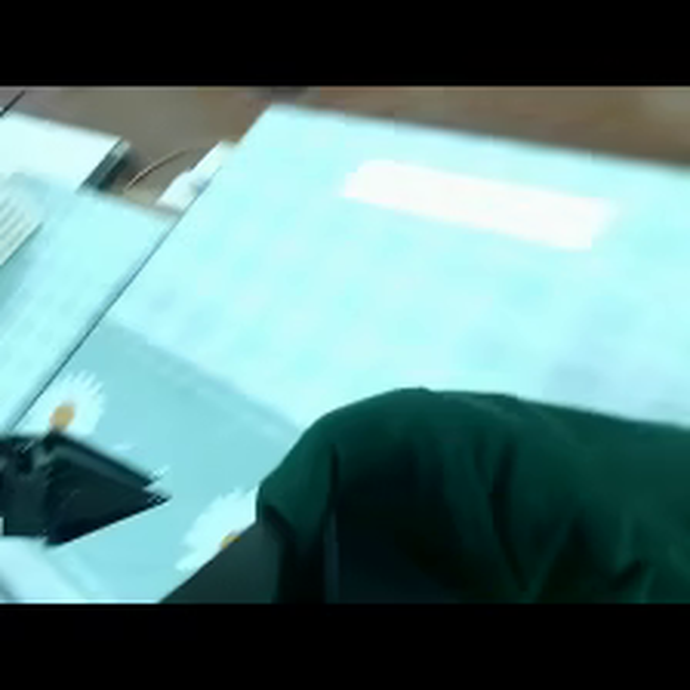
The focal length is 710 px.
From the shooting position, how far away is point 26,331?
0.940 meters

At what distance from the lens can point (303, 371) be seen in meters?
0.687

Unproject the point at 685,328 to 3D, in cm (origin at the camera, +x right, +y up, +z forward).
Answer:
(28.8, 4.1, 52.8)

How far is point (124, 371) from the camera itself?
0.808 meters

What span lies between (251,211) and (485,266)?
0.321 m

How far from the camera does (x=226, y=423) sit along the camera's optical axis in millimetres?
700

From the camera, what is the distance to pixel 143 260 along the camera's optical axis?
2.971 ft

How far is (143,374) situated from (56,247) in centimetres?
33.6

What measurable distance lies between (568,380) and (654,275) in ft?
0.364

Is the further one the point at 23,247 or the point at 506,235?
the point at 23,247

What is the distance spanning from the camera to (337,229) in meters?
0.757

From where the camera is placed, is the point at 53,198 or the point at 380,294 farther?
the point at 53,198

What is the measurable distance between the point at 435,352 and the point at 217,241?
34.3 centimetres

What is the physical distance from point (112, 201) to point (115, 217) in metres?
0.037

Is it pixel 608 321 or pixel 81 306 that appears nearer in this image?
pixel 608 321

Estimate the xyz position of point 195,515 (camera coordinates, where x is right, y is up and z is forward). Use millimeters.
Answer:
(-98, -125, 664)

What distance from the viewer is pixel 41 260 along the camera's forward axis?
1.016m

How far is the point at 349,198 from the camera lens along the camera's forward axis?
771 millimetres

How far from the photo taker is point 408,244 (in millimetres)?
697

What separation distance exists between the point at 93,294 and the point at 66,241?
0.481 feet

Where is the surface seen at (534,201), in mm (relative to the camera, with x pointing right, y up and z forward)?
(217, 168, 652)
